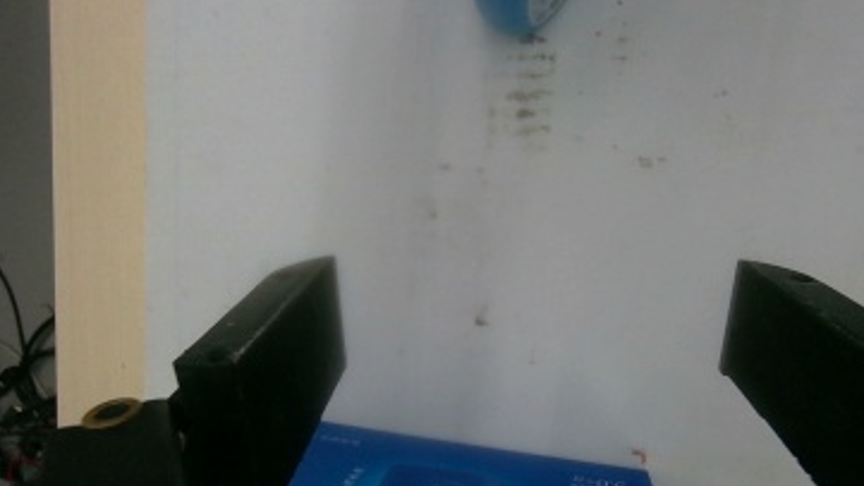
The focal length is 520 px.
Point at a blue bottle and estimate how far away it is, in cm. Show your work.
Location: (518, 5)
Opposite edges: (479, 9), (558, 9)
Size in pixels = 558 − 479 = 79 px
Actual size ≈ 4.8 cm
Distance = focal length × actual size / size in pixels = 520 × 4.8 / 79 = 31.6 cm
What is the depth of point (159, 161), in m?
0.37
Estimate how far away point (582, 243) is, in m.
0.33
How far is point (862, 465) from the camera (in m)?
0.07
